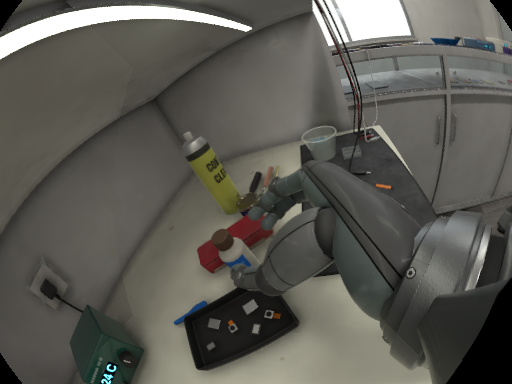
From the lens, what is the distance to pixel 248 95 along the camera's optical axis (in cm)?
45.7

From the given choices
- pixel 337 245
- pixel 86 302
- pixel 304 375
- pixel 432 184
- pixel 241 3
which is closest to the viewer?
pixel 337 245

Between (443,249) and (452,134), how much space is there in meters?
0.993

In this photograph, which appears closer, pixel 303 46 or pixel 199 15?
pixel 199 15

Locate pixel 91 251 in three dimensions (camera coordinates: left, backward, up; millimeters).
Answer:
(418, -311, -151)

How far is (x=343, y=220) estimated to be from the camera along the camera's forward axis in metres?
0.073

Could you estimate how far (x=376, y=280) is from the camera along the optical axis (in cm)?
4.8

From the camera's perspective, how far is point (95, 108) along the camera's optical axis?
21.2cm

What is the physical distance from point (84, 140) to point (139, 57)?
0.324 metres

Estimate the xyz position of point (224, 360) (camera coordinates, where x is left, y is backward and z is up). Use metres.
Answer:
(0.035, -0.139, -0.187)

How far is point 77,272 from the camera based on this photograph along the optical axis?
26.0 cm

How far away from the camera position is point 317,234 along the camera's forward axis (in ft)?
0.273

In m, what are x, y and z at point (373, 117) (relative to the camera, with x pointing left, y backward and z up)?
(-0.465, -0.575, 0.295)

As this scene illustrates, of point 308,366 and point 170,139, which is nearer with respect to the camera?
point 308,366

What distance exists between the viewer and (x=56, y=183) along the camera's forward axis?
0.247m

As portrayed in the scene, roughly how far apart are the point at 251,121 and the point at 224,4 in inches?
14.70

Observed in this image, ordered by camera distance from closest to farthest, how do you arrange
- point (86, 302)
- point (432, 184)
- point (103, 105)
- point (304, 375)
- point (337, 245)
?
point (337, 245), point (304, 375), point (103, 105), point (86, 302), point (432, 184)

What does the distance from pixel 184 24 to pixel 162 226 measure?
48.4 centimetres

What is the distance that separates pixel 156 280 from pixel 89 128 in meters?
0.374

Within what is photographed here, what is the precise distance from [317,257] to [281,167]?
1.204 feet

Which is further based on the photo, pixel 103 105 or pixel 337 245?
pixel 103 105

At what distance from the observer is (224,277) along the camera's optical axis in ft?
0.852

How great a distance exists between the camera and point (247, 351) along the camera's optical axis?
5.63 inches
